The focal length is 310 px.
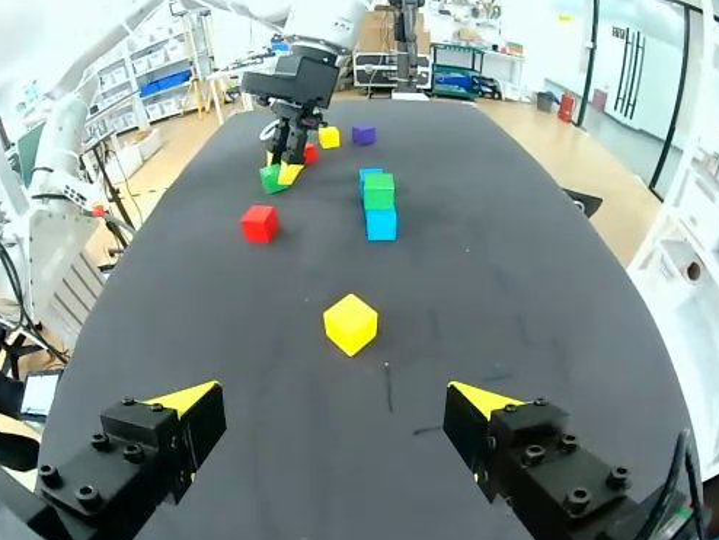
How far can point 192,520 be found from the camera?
136 mm

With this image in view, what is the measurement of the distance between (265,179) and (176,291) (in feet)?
0.635

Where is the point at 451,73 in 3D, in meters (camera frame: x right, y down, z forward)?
(1.240, -2.596, 3.332)

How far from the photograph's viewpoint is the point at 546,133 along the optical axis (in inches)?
109.62

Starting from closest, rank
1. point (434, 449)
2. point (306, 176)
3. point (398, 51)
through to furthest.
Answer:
point (434, 449) < point (306, 176) < point (398, 51)

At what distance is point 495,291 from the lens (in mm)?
279

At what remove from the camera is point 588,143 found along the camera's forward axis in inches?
108.09

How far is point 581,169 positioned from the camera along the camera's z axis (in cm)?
219.5

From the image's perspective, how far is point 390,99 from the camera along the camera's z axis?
73.4 cm

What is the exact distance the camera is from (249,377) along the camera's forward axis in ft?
0.731

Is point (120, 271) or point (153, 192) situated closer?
point (120, 271)

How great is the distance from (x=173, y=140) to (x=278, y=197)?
3428 millimetres

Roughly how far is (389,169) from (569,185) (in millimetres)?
2289

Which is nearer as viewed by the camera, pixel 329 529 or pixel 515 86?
pixel 329 529

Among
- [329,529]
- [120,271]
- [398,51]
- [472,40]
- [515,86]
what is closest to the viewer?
[329,529]

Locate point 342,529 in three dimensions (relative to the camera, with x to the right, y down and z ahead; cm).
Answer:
(-0.8, 16.4, 14.3)

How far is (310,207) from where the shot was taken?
0.383 meters

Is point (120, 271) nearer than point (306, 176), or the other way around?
point (120, 271)

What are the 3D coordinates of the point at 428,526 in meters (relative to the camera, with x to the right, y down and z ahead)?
(0.047, 0.163, 0.142)

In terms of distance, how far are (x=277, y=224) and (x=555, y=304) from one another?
315 millimetres

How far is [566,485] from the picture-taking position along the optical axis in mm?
40

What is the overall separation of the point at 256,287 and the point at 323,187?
0.628 ft

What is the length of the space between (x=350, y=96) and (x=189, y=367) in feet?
12.368
